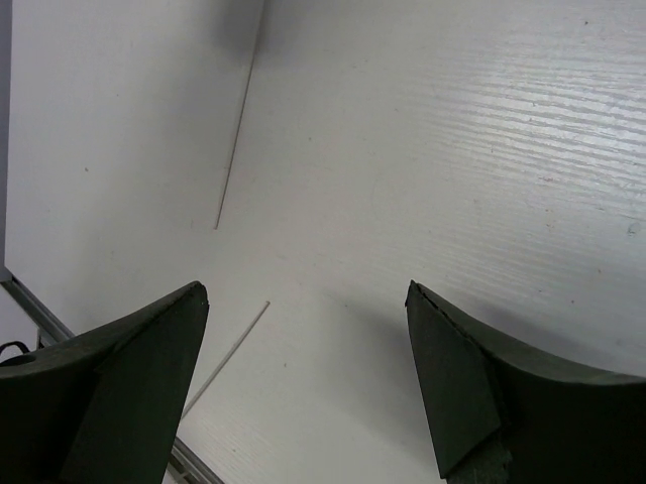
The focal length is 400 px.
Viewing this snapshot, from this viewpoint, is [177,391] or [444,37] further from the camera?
[444,37]

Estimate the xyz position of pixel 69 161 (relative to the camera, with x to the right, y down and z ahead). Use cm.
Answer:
(-30.5, -10.3, 46.9)

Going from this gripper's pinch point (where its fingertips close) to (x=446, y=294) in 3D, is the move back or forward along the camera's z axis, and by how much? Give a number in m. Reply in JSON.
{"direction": "forward", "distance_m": 0.064}

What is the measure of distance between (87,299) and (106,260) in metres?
0.072

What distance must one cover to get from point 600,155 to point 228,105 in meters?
0.244

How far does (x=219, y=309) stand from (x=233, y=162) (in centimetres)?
11.8

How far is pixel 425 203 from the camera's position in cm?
21.7

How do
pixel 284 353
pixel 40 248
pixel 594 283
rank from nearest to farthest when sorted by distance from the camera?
pixel 594 283 → pixel 284 353 → pixel 40 248

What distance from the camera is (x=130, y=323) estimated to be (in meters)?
0.101

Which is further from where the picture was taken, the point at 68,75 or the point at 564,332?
the point at 68,75

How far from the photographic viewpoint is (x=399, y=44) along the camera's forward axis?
0.219 metres

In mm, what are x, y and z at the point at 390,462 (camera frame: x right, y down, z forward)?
(41, 131, 240)

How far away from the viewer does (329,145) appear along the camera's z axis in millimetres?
251

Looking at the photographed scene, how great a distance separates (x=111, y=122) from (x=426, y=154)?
344 mm

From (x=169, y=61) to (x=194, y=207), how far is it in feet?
0.432

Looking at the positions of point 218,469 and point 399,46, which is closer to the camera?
point 399,46

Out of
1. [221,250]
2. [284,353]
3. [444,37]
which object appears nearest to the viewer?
[444,37]

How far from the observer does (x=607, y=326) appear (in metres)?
0.172

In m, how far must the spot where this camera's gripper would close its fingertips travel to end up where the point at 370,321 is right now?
0.103

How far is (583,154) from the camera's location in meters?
0.173

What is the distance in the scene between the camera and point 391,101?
22.4 centimetres

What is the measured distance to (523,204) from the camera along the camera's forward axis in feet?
0.619

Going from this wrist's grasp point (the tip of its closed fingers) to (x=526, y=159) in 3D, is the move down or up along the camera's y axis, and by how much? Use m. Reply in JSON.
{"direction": "up", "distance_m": 0.059}

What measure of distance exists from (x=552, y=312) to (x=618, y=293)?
0.027 meters

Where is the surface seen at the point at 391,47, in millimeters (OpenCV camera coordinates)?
(38, -113, 222)

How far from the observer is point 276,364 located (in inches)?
11.43

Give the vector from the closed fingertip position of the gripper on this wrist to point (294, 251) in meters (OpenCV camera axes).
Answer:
(-0.014, -0.014, 0.124)
